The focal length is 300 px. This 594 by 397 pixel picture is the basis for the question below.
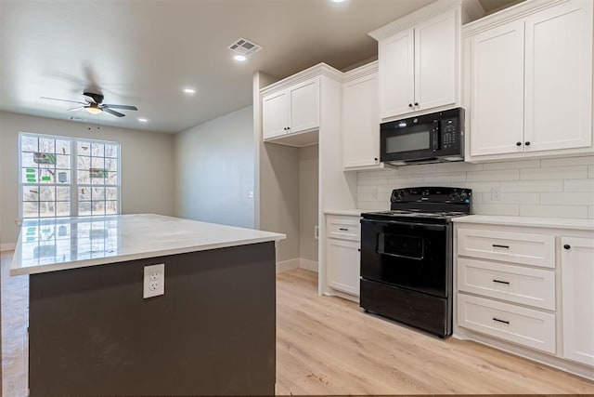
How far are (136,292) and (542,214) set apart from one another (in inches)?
105

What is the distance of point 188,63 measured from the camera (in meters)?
3.62

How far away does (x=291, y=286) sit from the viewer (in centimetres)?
346

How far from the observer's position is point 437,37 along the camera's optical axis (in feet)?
8.00

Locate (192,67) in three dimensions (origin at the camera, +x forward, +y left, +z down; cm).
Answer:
(372, 129, -161)

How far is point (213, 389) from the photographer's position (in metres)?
1.32

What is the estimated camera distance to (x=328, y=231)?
317cm

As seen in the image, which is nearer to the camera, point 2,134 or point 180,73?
point 180,73

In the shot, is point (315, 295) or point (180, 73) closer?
point (315, 295)

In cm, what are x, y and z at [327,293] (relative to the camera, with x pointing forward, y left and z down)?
(318, -32, 100)

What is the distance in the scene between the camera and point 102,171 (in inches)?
267

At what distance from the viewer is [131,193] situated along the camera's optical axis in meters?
7.09

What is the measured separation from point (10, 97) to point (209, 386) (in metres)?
5.90

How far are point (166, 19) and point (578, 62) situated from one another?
3145 mm

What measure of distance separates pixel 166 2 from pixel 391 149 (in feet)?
7.40

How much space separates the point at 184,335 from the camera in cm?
125

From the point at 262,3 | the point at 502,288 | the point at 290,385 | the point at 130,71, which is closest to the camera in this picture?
the point at 290,385

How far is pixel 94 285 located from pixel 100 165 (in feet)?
22.5

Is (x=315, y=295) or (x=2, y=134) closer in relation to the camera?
(x=315, y=295)

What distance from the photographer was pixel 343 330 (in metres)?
2.37

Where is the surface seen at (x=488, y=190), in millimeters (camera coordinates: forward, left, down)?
(2506, -1591, -69)

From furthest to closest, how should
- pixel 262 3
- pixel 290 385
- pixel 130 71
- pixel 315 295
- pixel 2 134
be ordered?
1. pixel 2 134
2. pixel 130 71
3. pixel 315 295
4. pixel 262 3
5. pixel 290 385

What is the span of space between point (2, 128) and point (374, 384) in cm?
746
